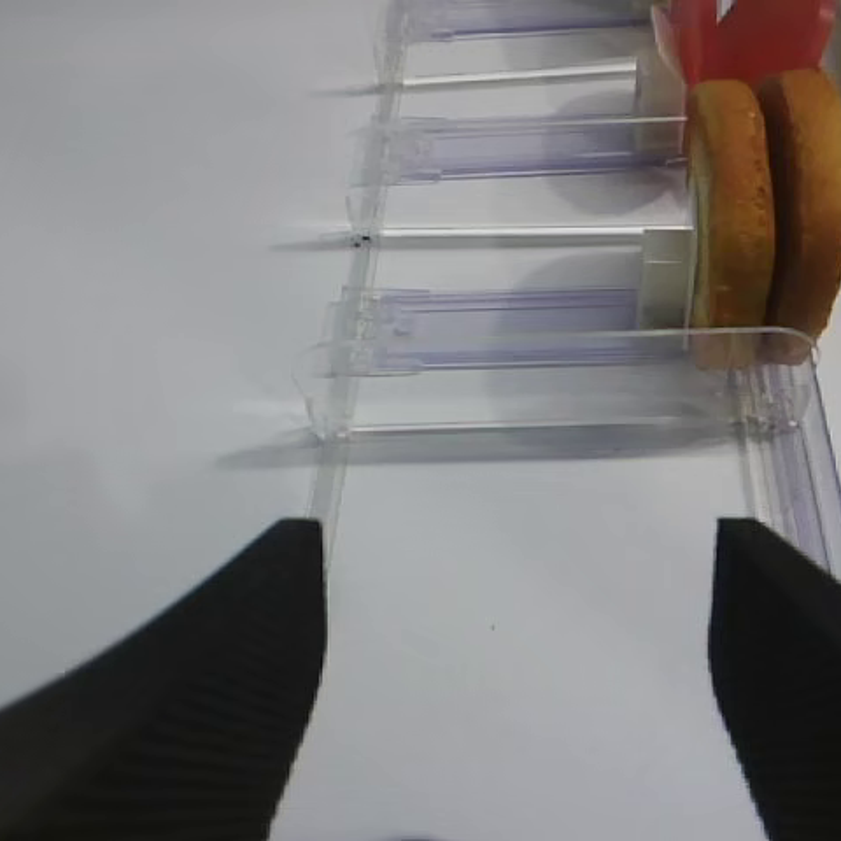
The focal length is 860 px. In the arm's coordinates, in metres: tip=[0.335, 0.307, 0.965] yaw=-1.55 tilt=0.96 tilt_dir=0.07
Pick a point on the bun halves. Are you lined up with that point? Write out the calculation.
Bun halves: pixel (766, 211)
Going straight down, the gripper lands at: (552, 774)
Error right in the picture ≈ 0.071 m
Error up in the picture ≈ 0.142 m
Picture right, in the arm's axes = (cos(yaw), sin(yaw)) = (cos(-1.55), sin(-1.55)) = (0.021, -1.000)
Picture up, in the arm's axes = (-sin(yaw), cos(yaw)) = (1.000, 0.021)
Move = error right × picture right + error up × picture up = 0.071 × (0.021, -1.000) + 0.142 × (1.000, 0.021) = (0.143, -0.068) m
New position = tip + move = (0.335, 0.307) + (0.143, -0.068) = (0.478, 0.239) m
Length of the move = √(0.143² + (-0.068)²) = 0.158 m
Lined up (within 0.02 m)? 0.158 ≥ 0.02, so no
